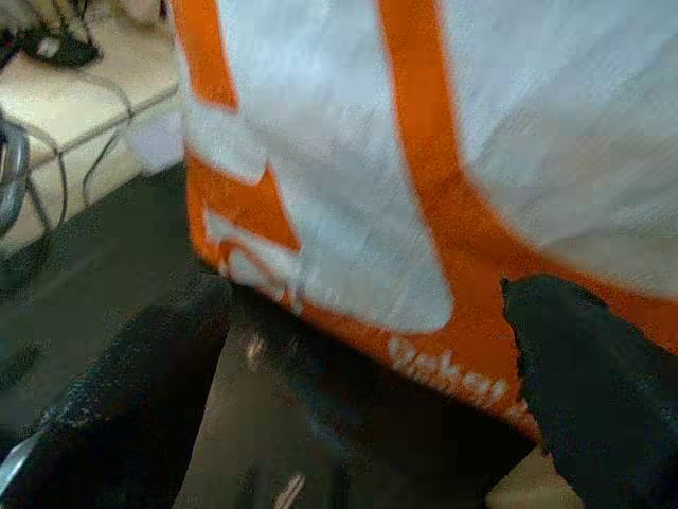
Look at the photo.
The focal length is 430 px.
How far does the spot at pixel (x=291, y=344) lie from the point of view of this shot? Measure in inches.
About 9.6 inches.

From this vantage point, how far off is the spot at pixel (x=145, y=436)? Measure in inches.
Roughly 2.4 inches from the viewpoint.

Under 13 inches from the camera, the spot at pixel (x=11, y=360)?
Yes.

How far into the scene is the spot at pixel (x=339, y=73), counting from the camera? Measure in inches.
Roughly 4.7 inches from the viewpoint.

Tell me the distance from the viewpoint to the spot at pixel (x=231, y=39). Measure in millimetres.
That's 138 millimetres.

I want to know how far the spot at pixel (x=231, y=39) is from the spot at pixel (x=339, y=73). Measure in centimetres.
Approximately 4.4 centimetres.

